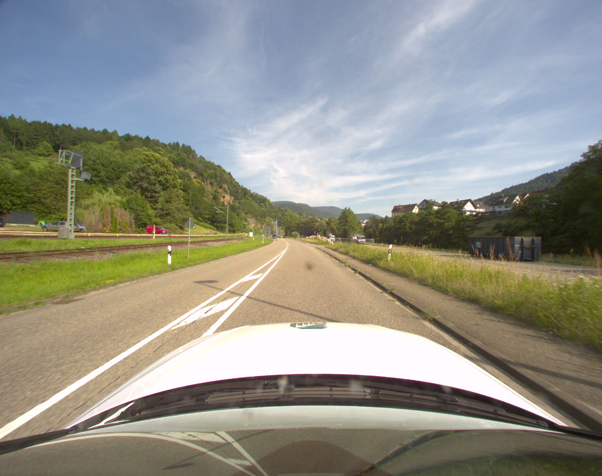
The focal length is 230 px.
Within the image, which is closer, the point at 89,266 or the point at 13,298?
the point at 13,298

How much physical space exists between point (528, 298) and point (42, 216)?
2451 inches

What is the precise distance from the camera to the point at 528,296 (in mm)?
4328

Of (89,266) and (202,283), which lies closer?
(202,283)

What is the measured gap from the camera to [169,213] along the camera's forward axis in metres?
76.5

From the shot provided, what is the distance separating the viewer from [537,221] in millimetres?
63309

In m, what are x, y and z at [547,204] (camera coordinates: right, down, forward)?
(76.86, -9.96, 71.38)

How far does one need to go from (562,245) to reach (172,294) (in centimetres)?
8572

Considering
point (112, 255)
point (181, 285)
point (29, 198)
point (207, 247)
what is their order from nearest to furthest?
point (181, 285) → point (112, 255) → point (207, 247) → point (29, 198)

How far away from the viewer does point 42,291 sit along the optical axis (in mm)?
5806

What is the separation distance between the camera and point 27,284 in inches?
249

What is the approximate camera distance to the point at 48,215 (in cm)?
4096

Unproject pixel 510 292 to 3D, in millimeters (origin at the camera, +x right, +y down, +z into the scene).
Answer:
(4035, 1090, 4426)

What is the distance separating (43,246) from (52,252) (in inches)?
111

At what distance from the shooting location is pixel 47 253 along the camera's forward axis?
1087 centimetres

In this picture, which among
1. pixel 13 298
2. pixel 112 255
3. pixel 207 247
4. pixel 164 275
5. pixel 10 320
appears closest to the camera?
pixel 10 320

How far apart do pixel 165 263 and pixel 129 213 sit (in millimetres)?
35904

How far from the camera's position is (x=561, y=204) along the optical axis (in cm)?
5685

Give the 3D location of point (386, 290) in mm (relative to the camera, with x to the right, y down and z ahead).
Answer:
(2278, 1490, 6283)

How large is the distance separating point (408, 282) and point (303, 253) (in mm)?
15573

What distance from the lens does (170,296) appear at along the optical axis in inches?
235

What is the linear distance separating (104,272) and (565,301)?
12684 mm

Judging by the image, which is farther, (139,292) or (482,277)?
(139,292)
